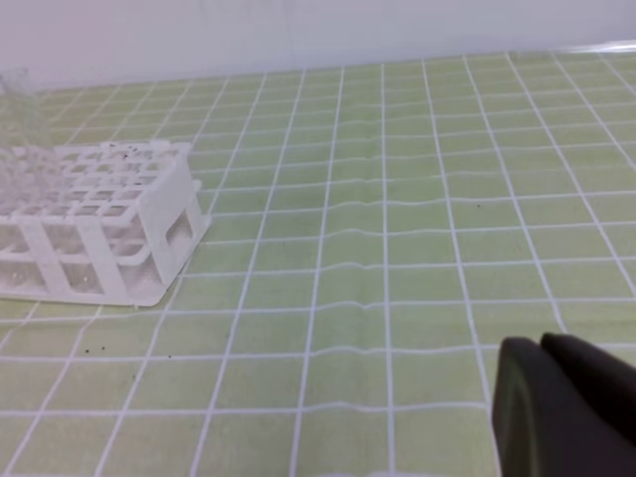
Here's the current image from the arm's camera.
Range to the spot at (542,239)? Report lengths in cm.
41 centimeters
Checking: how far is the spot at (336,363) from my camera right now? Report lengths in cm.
34 centimeters
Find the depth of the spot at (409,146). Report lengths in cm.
55 centimeters
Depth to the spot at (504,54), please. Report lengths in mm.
711 millimeters
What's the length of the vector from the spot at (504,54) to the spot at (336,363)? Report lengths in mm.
523 millimeters
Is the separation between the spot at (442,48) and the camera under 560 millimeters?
no
